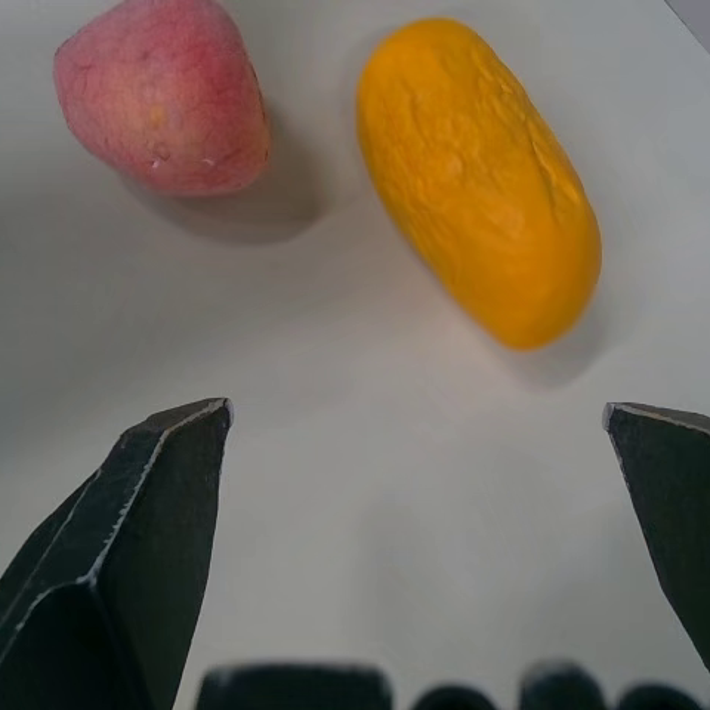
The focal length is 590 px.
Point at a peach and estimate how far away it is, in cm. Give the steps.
Pixel: (154, 80)
Opposite edges: (66, 122), (255, 78)
Span in pixels = √((255 − 66)² + (122 − 78)²) = 194 px
True span ≈ 5.3 cm
Distance = focal length × true span / span in pixels = 590 × 5.3 / 194 = 16.1 cm
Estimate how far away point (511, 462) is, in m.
0.191
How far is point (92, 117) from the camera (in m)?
0.156
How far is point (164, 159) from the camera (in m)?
0.158
